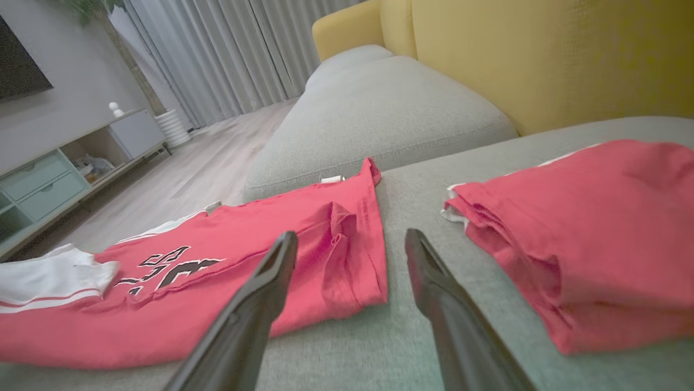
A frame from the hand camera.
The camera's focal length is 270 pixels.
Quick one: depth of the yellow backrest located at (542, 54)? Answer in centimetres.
39.9 centimetres
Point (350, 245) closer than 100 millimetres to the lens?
no
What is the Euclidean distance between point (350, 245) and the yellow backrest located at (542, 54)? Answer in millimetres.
450 millimetres
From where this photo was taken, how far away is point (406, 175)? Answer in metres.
0.314 metres
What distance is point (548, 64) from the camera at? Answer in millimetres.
397 millimetres
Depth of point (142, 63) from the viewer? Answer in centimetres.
290.9 centimetres
